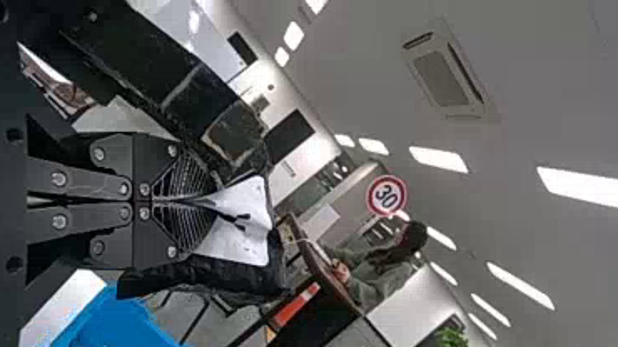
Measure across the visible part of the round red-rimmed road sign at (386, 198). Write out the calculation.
Actual span: about 46.2 cm
Opposite edges: (386, 176), (386, 216)
Span in the image = 216 - 176 = 40 px
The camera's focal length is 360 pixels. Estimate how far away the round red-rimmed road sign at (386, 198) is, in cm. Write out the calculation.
Depth = focal length * actual span / span in the image = 360 * 46.2 / 40 = 415.8 cm
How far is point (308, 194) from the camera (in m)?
7.273
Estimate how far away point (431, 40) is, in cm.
296.6
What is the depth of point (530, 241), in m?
3.867
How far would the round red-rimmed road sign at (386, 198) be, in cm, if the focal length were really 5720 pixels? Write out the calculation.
Depth = focal length * actual span / span in the image = 5720 * 46.2 / 40 = 6606.6 cm
